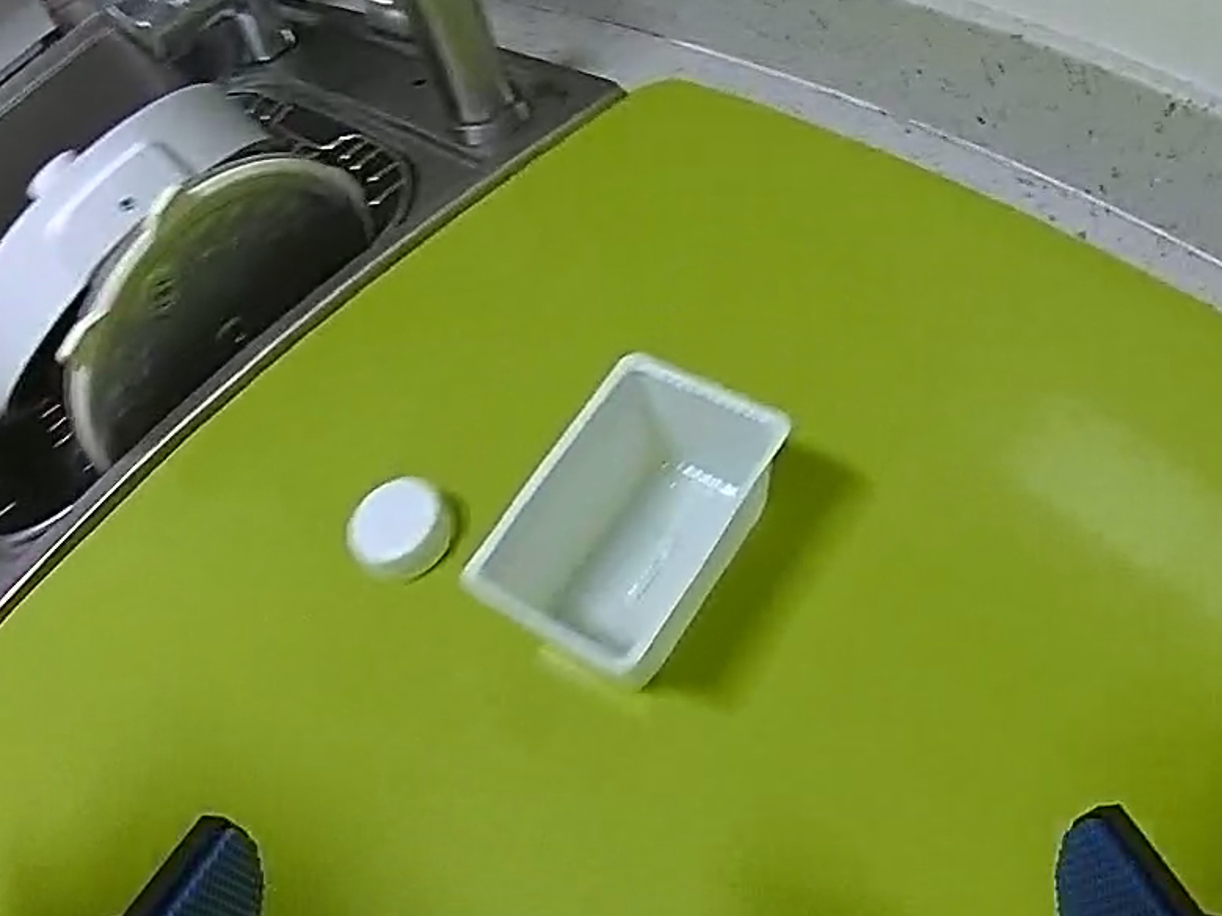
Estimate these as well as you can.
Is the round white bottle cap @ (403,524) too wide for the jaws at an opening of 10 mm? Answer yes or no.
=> Yes
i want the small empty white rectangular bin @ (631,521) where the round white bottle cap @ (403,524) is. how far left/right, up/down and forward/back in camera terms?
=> 71 mm left, 0 mm down and 12 mm forward
